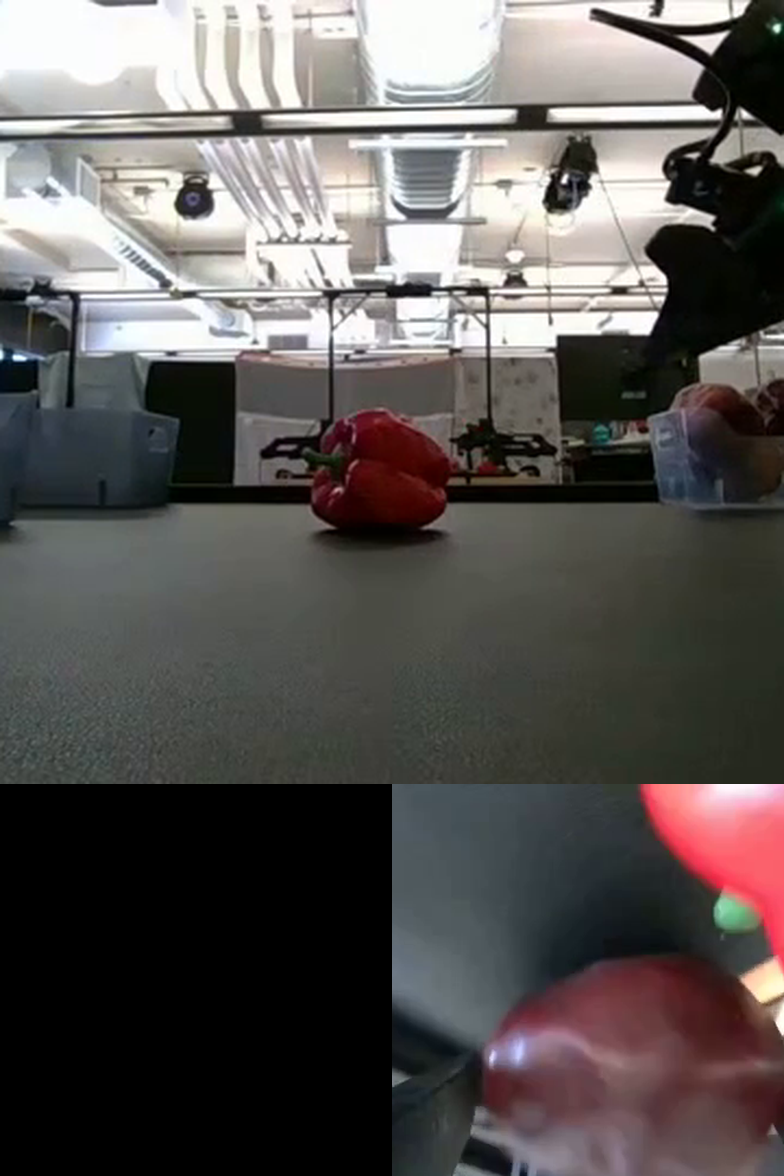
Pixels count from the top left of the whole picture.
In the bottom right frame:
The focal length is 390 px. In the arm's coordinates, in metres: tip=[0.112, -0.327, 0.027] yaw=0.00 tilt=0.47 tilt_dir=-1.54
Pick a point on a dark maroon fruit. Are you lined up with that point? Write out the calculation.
Dark maroon fruit: pixel (637, 1074)
Going straight down, the gripper lands at: (622, 1067)
Gap right in the image ≈ 0.000 m
Gap up in the image ≈ 0.024 m
Image right, in the arm's axes = (cos(yaw), sin(yaw)) = (cos(0.00), sin(0.00)) = (1.000, 0.000)
Image up, in the arm's axes = (-sin(yaw), cos(yaw)) = (0.000, 1.000)
Move = gap right × image right + gap up × image up = 0.000 × (1.000, 0.000) + 0.024 × (0.000, 1.000) = (0.000, 0.024) m
Target = tip + move = (0.112, -0.327) + (0.000, 0.024) = (0.112, -0.303) m
Distance to move = √(0.000² + 0.024²) = 0.024 m
Lined up (within 0.02 m)? 0.024 ≥ 0.02, so no
